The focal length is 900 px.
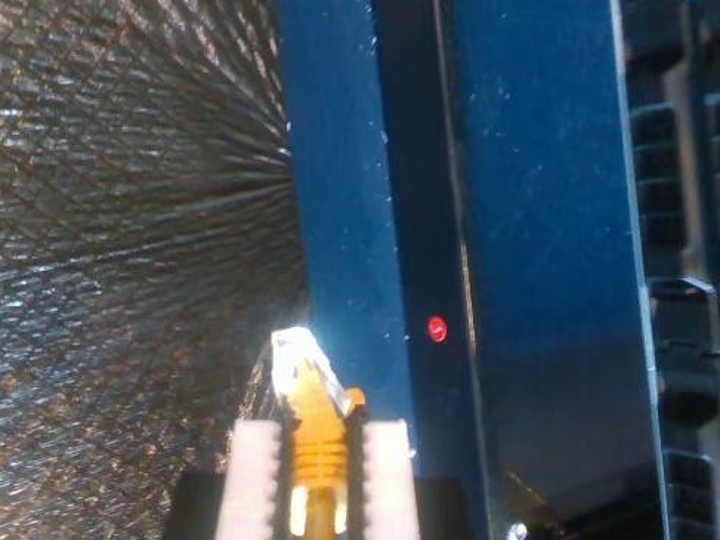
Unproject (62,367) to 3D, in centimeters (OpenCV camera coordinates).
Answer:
(-9.5, 3.1, 28.7)

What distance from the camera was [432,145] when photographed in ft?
1.292

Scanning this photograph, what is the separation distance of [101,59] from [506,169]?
0.776ft

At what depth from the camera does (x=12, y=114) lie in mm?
278

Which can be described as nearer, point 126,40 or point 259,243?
point 126,40

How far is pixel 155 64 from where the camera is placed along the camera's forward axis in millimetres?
306

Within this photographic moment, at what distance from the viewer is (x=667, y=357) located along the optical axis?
0.975ft

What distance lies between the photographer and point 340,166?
0.401 m

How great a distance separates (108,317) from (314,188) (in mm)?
127

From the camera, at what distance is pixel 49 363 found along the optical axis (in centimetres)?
28.4

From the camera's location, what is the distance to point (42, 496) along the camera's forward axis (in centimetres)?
28.0

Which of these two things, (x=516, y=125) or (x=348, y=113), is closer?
(x=348, y=113)

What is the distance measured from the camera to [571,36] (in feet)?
1.621

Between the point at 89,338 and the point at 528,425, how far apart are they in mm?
261

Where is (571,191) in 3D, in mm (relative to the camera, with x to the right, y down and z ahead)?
(115, -43, 495)

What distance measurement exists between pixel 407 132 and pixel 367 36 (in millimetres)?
49

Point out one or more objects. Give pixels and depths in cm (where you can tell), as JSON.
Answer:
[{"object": "thin yellow network cable", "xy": [315, 465]}, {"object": "dark blue rack panel", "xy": [540, 265], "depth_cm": 48.1}]

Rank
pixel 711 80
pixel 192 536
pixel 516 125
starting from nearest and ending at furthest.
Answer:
pixel 192 536, pixel 711 80, pixel 516 125
